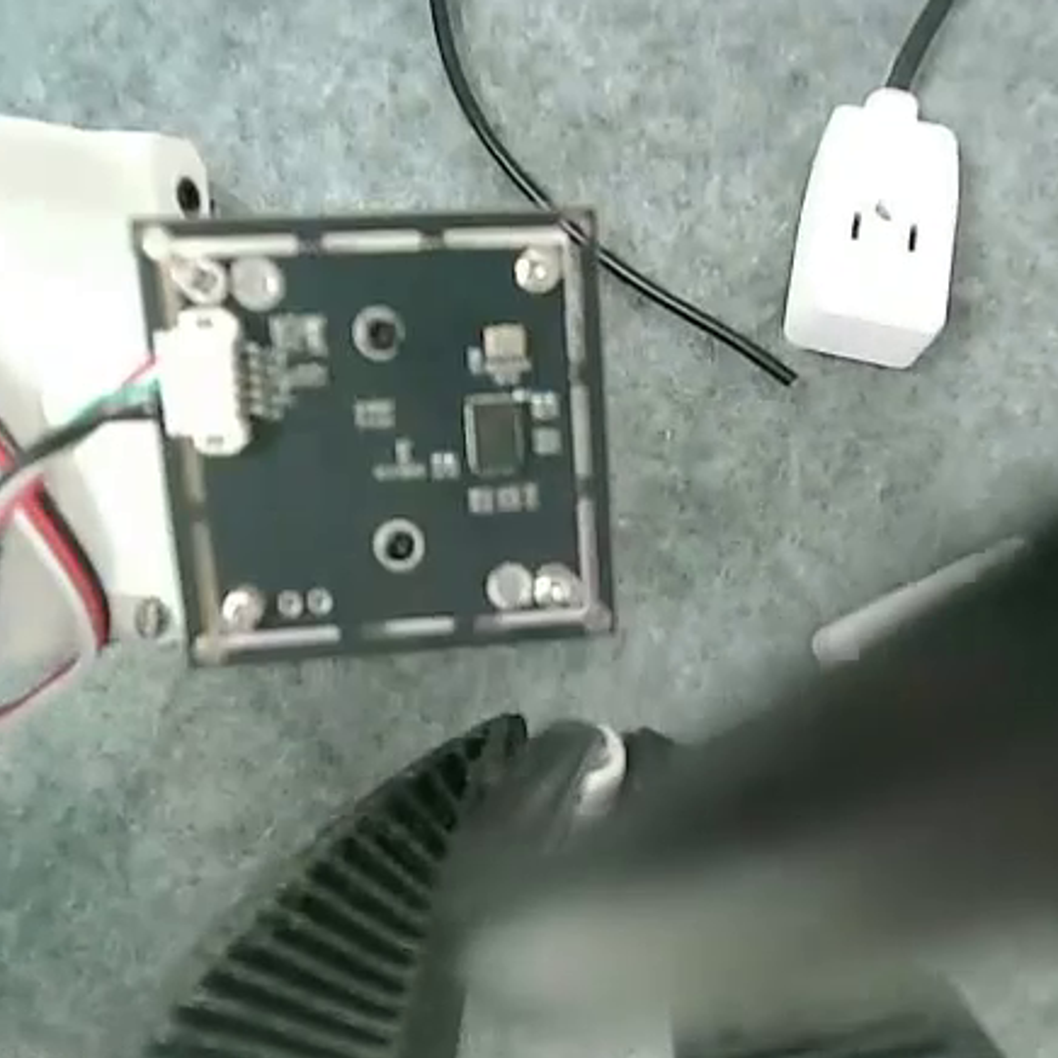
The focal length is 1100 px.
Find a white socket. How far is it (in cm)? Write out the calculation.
Location: (882, 224)
Opposite edges: (858, 360), (903, 87)
Size in pixels = √((903 - 858)² + (360 - 87)²) = 277 px
True size ≈ 6.2 cm
Distance = focal length · true size / size in pixels = 1100 · 6.2 / 277 = 24.6 cm
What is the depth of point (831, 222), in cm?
22.7
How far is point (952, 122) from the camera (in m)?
0.26
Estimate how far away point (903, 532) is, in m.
0.25
